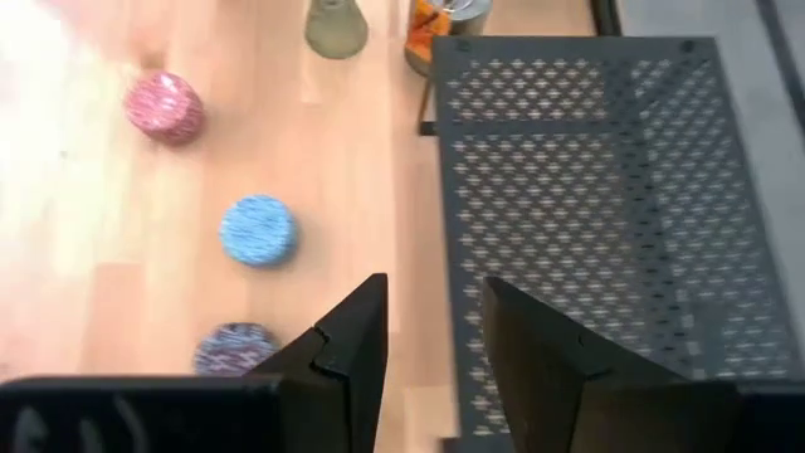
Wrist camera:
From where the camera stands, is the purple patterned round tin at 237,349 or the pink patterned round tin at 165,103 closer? purple patterned round tin
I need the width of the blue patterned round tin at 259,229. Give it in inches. 2.6
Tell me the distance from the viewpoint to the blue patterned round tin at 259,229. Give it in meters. 0.355
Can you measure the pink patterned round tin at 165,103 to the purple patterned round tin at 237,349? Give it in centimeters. 23.5
